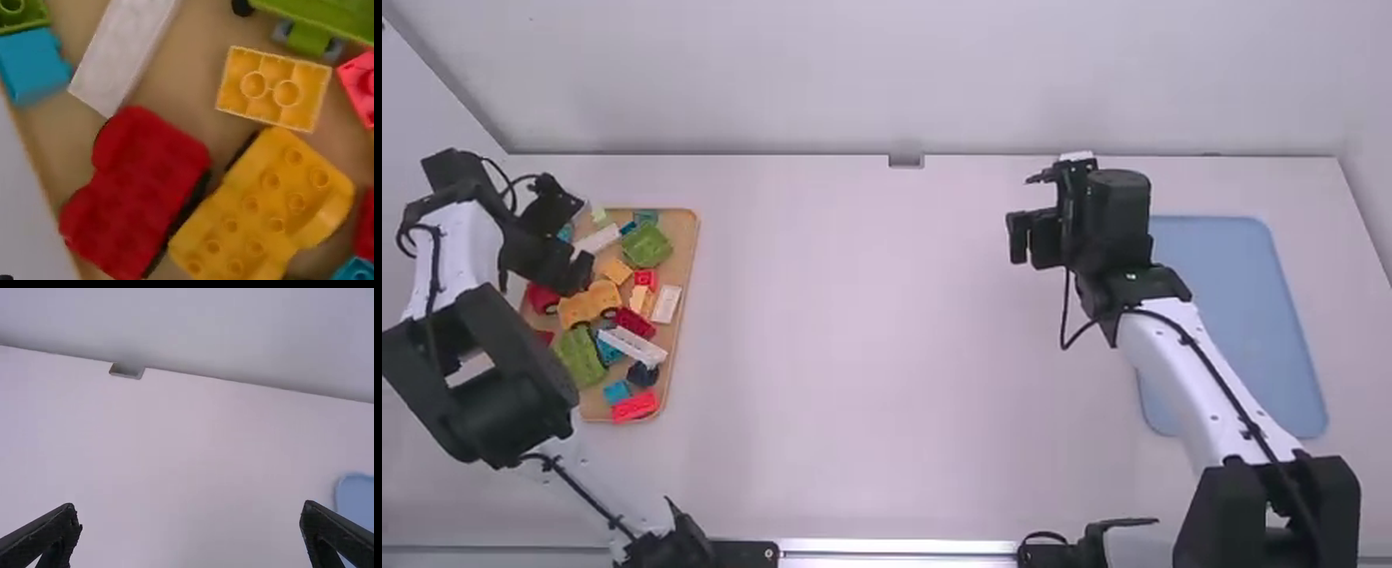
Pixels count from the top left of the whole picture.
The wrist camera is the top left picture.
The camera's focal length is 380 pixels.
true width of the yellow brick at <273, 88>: 3.3 cm.
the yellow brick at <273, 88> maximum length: 4.9 cm.
